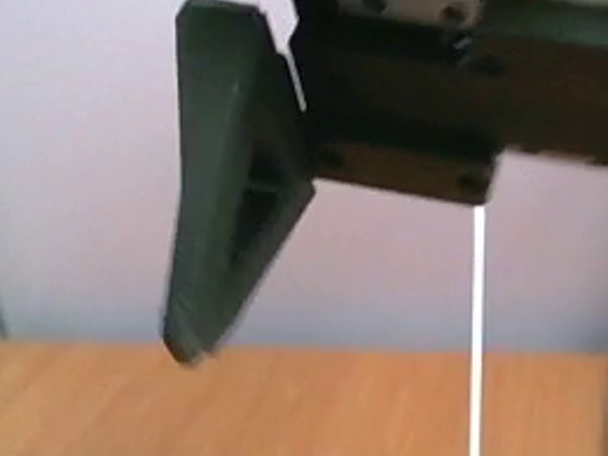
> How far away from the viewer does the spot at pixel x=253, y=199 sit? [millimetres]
about 217 millimetres
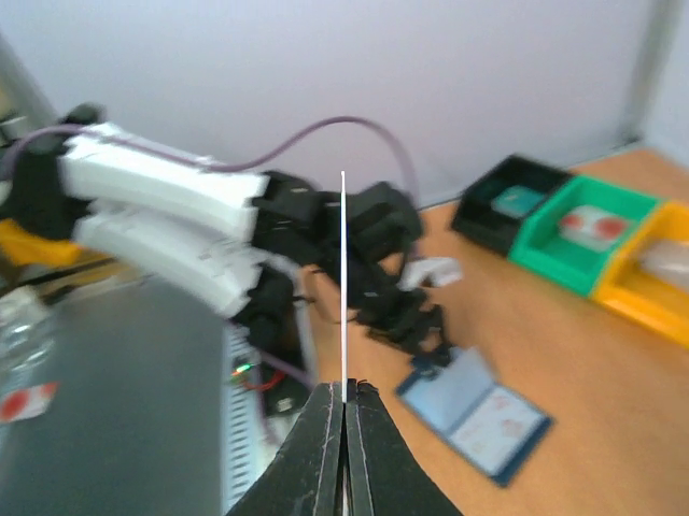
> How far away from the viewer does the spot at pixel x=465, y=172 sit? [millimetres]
about 856 millimetres
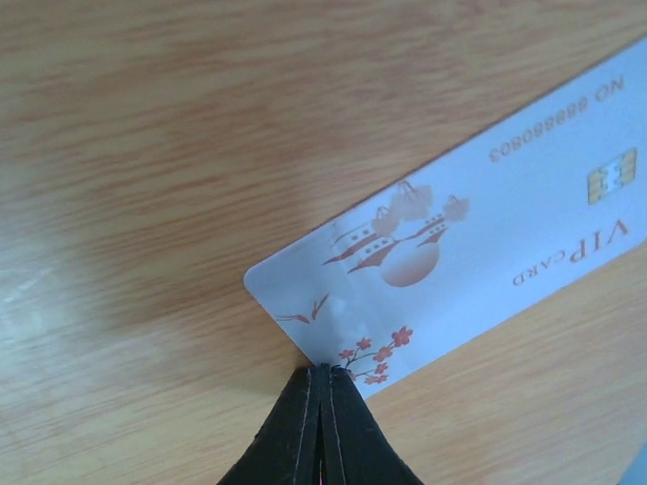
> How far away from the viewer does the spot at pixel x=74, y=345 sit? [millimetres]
about 71 millimetres
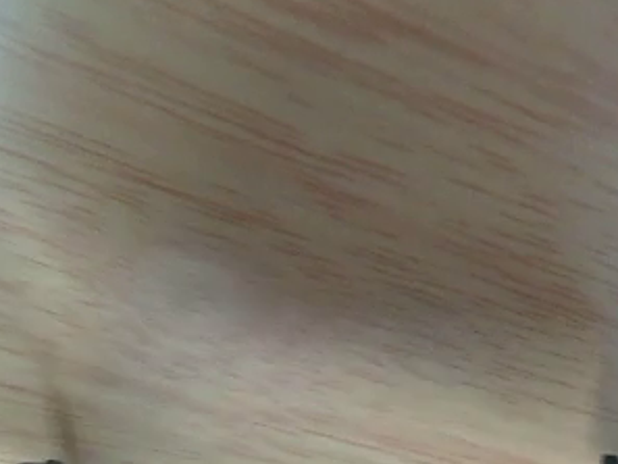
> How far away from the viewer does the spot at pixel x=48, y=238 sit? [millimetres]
about 82 millimetres
